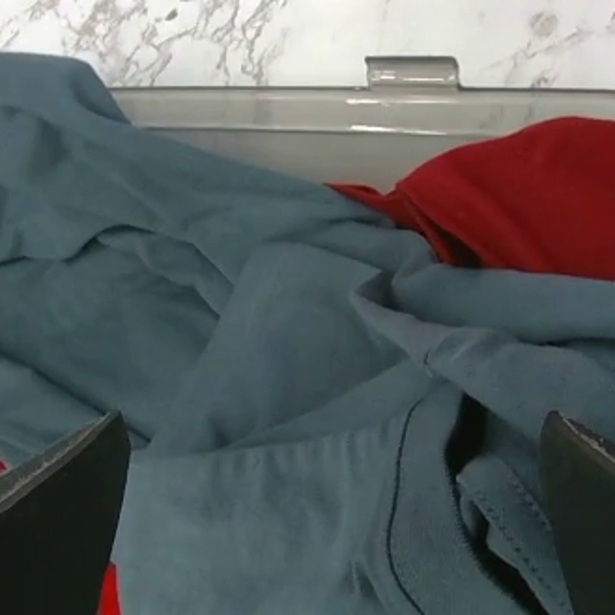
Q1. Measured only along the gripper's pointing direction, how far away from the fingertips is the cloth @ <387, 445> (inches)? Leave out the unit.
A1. 1.1

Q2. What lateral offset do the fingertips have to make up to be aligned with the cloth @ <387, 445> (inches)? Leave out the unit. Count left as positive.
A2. -0.6

